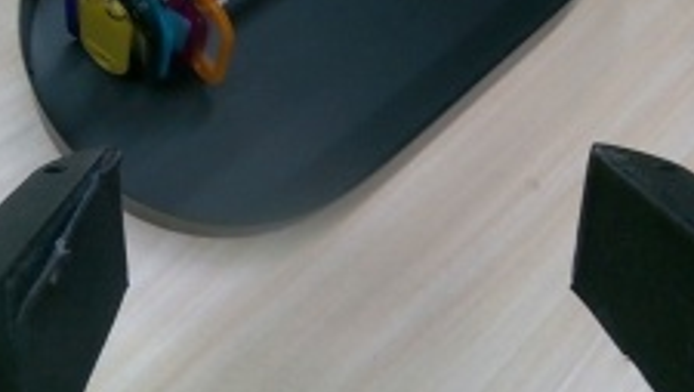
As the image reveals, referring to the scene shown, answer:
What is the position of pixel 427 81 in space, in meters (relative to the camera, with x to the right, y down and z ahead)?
(0.035, -0.051, 0.297)

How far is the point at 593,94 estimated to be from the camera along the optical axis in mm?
325

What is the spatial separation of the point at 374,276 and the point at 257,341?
0.053m

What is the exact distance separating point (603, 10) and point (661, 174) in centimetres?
27.6

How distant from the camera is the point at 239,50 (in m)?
0.270

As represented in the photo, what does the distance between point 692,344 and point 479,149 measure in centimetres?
21.9

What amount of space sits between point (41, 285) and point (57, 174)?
21mm

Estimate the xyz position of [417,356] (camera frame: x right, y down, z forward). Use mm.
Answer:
(26, 61, 267)

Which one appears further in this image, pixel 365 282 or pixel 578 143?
pixel 578 143

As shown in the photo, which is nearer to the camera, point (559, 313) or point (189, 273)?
point (189, 273)

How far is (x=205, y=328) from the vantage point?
243mm

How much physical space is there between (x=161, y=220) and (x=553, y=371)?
16.8 centimetres

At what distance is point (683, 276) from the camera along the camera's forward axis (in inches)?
3.25

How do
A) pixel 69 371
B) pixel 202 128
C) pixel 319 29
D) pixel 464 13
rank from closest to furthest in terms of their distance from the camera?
pixel 69 371 → pixel 202 128 → pixel 319 29 → pixel 464 13

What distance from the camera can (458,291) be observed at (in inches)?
10.98

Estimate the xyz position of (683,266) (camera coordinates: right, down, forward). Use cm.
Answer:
(3.9, 0.8, 8.2)

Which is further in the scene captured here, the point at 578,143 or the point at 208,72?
the point at 578,143

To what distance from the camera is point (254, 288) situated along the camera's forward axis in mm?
252

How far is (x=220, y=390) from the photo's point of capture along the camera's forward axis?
0.240 meters

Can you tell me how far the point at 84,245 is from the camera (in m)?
0.083

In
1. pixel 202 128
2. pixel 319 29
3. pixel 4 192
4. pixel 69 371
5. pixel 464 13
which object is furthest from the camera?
pixel 464 13

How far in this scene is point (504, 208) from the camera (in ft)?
0.968

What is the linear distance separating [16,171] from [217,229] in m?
0.076
